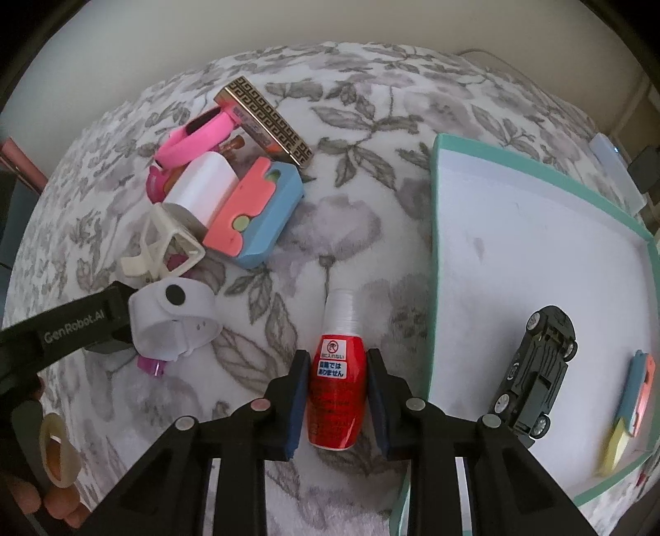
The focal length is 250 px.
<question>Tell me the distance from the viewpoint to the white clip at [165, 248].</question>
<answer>About 11.7 cm</answer>
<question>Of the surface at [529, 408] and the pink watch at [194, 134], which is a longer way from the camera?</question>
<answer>The pink watch at [194, 134]</answer>
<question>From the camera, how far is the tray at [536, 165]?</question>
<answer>About 11.9 cm</answer>
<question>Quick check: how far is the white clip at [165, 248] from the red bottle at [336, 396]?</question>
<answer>About 11.8 cm</answer>
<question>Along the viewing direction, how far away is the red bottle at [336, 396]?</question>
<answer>About 9.9 cm</answer>
